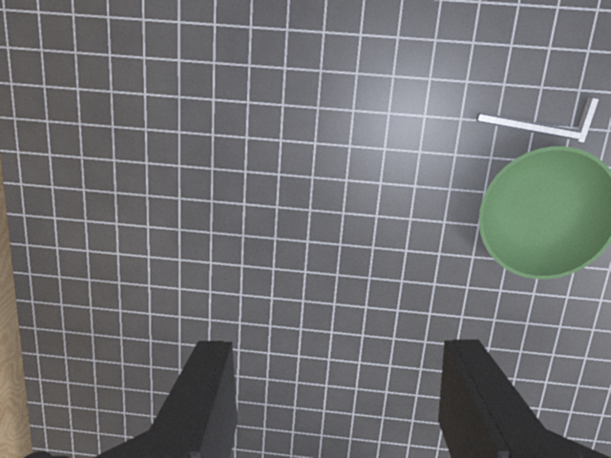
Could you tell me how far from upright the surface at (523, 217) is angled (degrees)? 90 degrees.
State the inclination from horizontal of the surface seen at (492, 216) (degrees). 42 degrees.
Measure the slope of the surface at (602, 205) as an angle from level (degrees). 47 degrees.
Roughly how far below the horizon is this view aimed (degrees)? 73 degrees.
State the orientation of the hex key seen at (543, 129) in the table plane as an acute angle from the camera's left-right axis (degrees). 10 degrees.
